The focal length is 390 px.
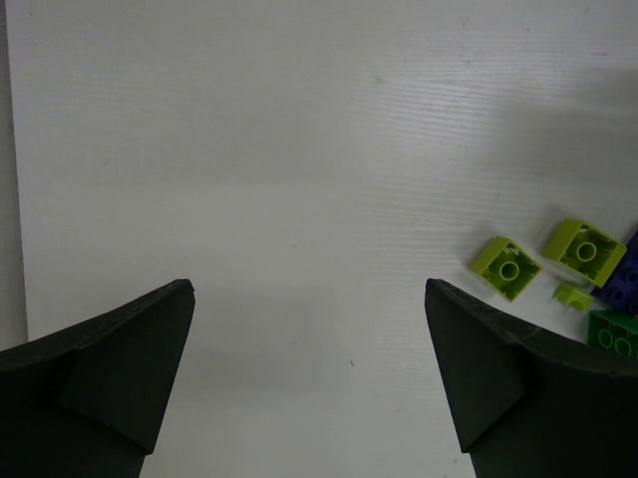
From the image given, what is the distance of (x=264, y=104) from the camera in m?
0.264

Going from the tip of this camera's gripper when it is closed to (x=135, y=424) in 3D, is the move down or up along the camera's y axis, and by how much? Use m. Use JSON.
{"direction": "down", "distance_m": 0.033}

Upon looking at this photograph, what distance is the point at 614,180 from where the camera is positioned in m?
0.274

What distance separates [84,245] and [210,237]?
0.092m

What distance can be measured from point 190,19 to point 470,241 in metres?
0.244

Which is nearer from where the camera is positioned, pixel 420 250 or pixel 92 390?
pixel 92 390

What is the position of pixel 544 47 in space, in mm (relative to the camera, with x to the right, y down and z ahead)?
(150, -133, 260)

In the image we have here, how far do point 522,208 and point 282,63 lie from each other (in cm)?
19.5

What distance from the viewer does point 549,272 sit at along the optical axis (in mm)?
283

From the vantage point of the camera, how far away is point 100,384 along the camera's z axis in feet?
0.292

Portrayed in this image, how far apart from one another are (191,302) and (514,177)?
23.2 cm

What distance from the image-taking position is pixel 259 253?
0.917 ft

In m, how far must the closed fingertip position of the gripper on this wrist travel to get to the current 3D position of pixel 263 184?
0.140

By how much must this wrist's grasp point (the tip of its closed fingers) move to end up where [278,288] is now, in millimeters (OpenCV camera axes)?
(-26, 15, 134)

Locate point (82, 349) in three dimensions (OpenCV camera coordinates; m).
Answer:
(-0.051, 0.022, 0.083)

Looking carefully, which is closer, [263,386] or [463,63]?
[463,63]

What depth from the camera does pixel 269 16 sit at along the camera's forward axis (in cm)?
25.5

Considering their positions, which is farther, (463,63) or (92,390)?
(463,63)

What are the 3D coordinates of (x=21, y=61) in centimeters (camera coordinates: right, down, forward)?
(-20.1, -12.3, 25.8)

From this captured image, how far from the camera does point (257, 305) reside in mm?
286

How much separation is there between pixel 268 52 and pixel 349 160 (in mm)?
90

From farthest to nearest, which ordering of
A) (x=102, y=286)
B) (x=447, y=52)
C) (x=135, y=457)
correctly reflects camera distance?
(x=102, y=286)
(x=447, y=52)
(x=135, y=457)

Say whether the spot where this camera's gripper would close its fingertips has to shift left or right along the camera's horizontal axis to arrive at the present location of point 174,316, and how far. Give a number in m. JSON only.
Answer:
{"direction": "left", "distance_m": 0.044}

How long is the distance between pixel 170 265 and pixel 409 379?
19.7 centimetres

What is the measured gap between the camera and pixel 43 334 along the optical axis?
0.288 meters

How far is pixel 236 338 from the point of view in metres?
0.289

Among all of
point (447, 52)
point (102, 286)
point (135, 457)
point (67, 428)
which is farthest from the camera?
point (102, 286)
